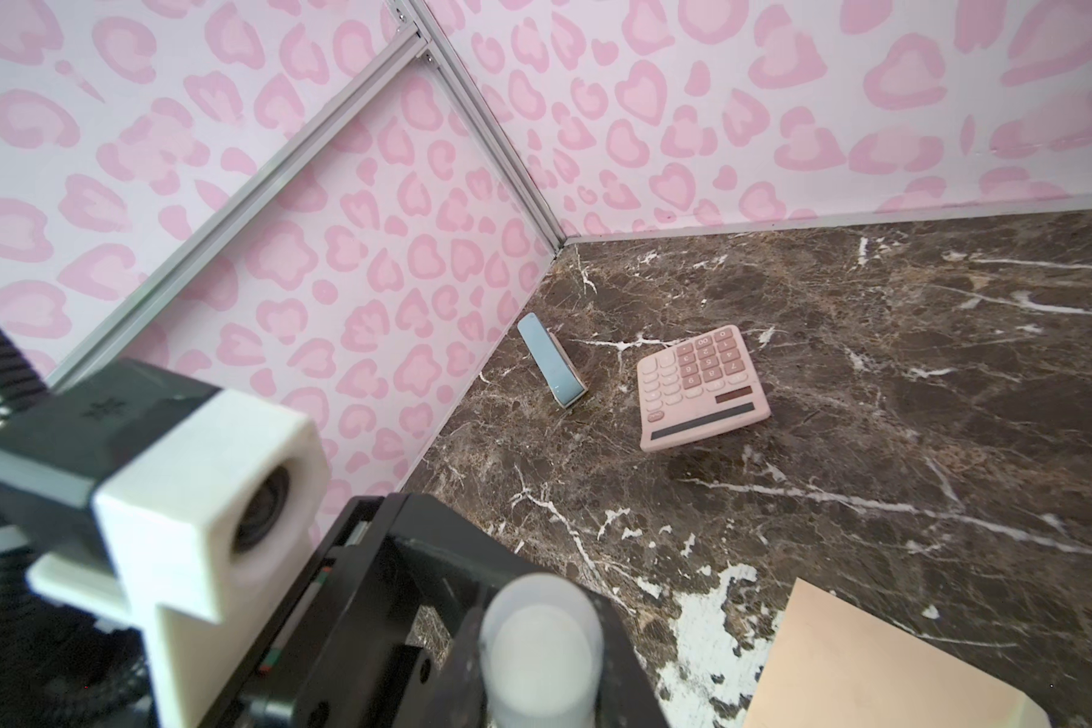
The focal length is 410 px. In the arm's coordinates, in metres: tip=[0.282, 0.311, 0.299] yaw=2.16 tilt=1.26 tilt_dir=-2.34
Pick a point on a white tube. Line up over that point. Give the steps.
White tube: at (542, 645)
Spot straight below the gripper: (774, 697)
Error right in the image ≈ 0.007 m (as if seen from straight overhead; perspective puts the point's pixel left of the landing spot)
Error up in the image ≈ -0.011 m (as if seen from straight overhead; perspective puts the point's pixel above the landing spot)
Image right, in the arm's axes = (cos(yaw), sin(yaw)) = (cos(2.16), sin(2.16)) = (-0.556, 0.831)
Image up, in the arm's axes = (-sin(yaw), cos(yaw)) = (-0.831, -0.556)
Move = error right * image right + error up * image up = 0.007 * (-0.556, 0.831) + (-0.011) * (-0.831, -0.556) = (0.005, 0.012) m
Target = tip + move = (0.282, 0.311) + (0.005, 0.012) = (0.287, 0.323) m
Length of the move = sqrt(0.005^2 + 0.012^2) = 0.013 m
Lined up already (within 0.02 m)? 0.013 < 0.02, so yes
